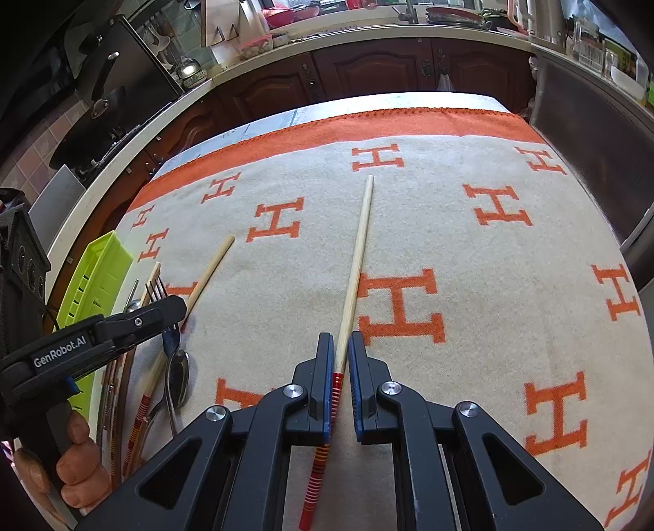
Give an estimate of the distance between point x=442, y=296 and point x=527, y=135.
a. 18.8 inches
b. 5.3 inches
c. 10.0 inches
c
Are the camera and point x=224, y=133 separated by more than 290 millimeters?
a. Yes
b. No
a
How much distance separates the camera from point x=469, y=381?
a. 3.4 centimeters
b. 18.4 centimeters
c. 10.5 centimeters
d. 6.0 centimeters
c
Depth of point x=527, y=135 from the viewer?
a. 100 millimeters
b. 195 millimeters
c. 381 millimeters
b
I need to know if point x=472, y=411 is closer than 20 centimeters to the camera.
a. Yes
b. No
a
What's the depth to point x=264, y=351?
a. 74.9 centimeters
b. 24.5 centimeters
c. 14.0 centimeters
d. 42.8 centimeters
c
